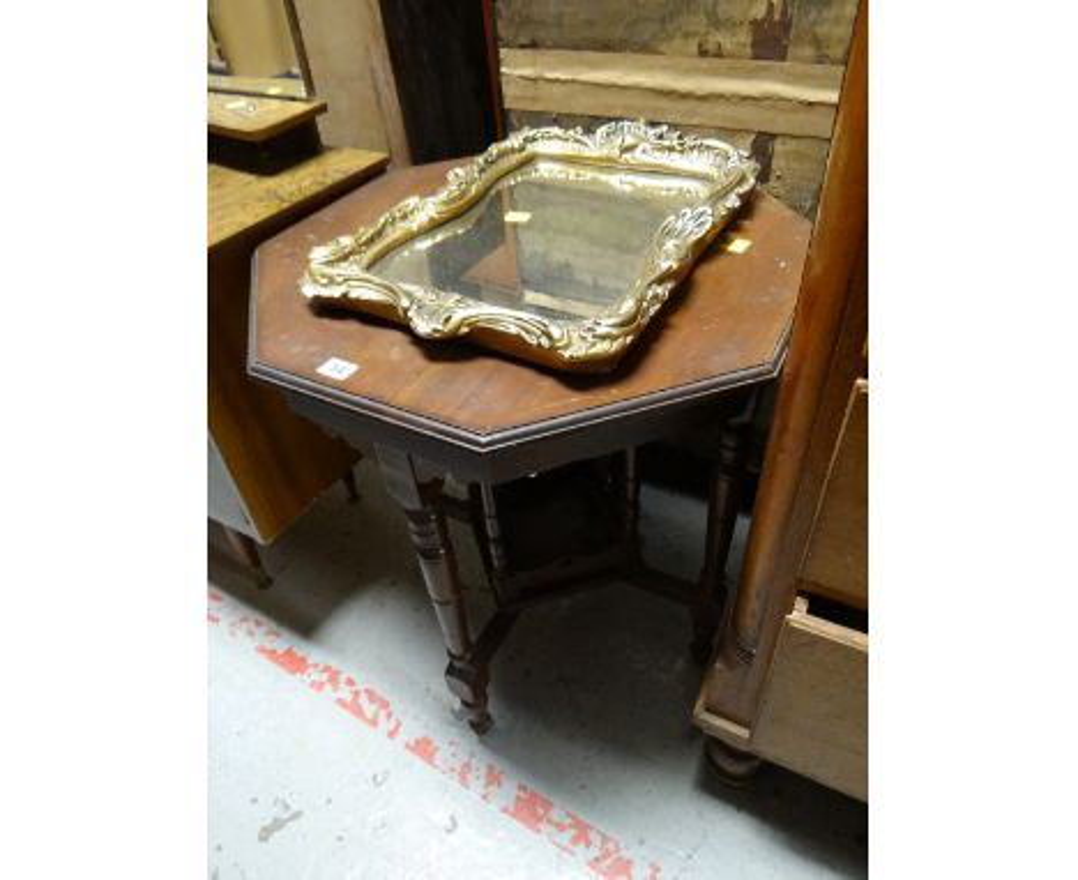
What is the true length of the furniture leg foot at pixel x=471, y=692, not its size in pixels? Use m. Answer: 0.114 m
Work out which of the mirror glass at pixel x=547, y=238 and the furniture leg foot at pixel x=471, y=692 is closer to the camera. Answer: the mirror glass
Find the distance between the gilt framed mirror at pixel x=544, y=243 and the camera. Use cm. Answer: 105.5 cm
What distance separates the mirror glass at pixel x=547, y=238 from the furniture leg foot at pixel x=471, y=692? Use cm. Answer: 66.3 cm
